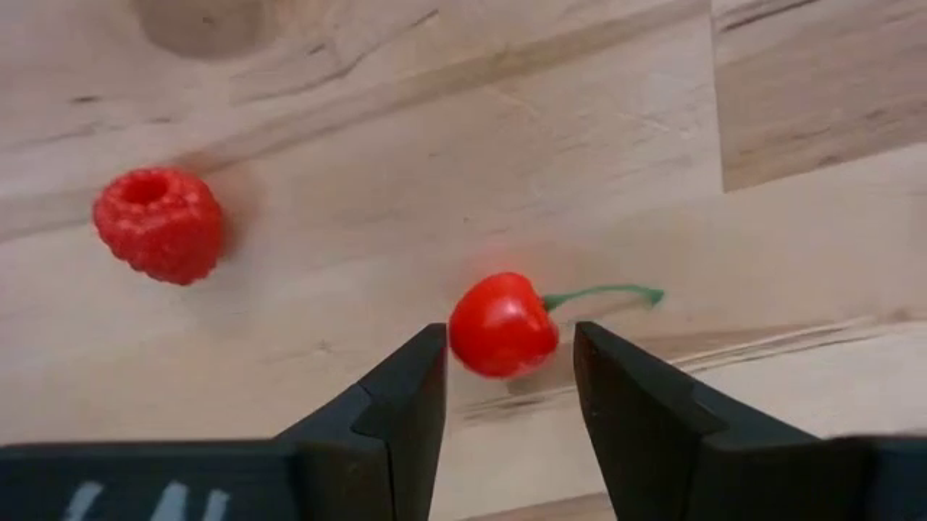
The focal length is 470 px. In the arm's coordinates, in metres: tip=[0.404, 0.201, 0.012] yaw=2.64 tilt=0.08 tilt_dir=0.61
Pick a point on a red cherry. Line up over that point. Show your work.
Red cherry: pixel (504, 324)
Spot straight below the gripper: (518, 341)
Error right in the picture ≈ -0.003 m
Error up in the picture ≈ 0.004 m
Picture right, in the arm's axes = (cos(yaw), sin(yaw)) = (cos(2.64), sin(2.64)) = (-0.877, 0.481)
Picture up, in the arm's axes = (-sin(yaw), cos(yaw)) = (-0.481, -0.877)
Move = error right × picture right + error up × picture up = -0.003 × (-0.877, 0.481) + 0.004 × (-0.481, -0.877) = (0.001, -0.005) m
Goal = tip + move = (0.404, 0.201) + (0.001, -0.005) = (0.405, 0.196) m
Length of the move = √(0.001² + (-0.005)²) = 0.005 m
Lined up already (within 0.02 m)? 0.005 < 0.02, so yes
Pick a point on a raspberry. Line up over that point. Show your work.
Raspberry: pixel (160, 225)
Spot straight below the gripper: (518, 341)
Error right in the picture ≈ -0.074 m
Error up in the picture ≈ 0.029 m
Picture right, in the arm's axes = (cos(yaw), sin(yaw)) = (cos(2.64), sin(2.64)) = (-0.877, 0.481)
Picture up, in the arm's axes = (-sin(yaw), cos(yaw)) = (-0.481, -0.877)
Move = error right × picture right + error up × picture up = -0.074 × (-0.877, 0.481) + 0.029 × (-0.481, -0.877) = (0.051, -0.061) m
Goal = tip + move = (0.404, 0.201) + (0.051, -0.061) = (0.455, 0.140) m
Length of the move = √(0.051² + (-0.061)²) = 0.080 m
Lined up already (within 0.02 m)? 0.080 ≥ 0.02, so no
